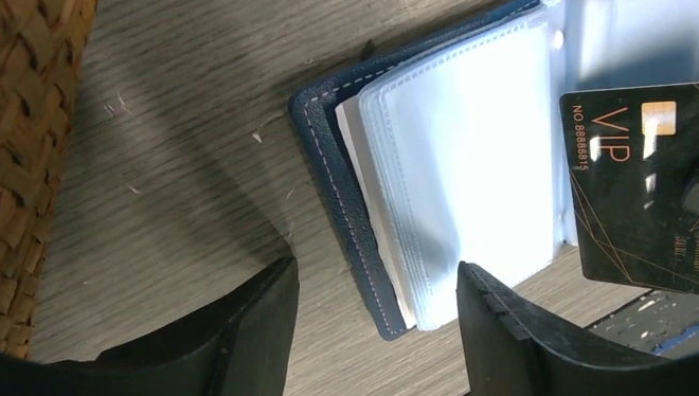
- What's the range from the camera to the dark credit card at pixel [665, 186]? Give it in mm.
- It's roughly 136 mm from the lens.
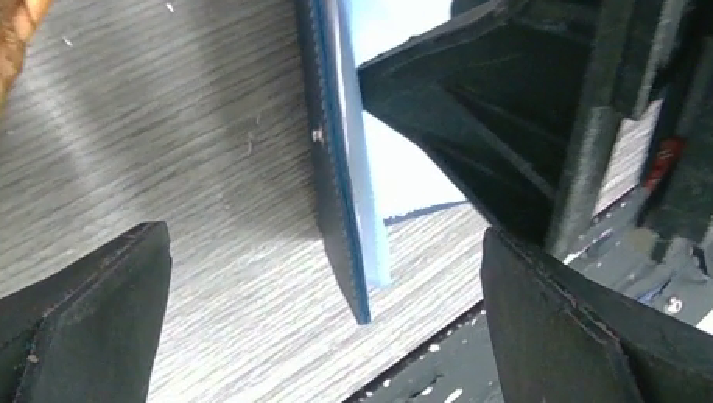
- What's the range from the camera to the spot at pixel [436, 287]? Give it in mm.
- It's roughly 304 mm from the lens.
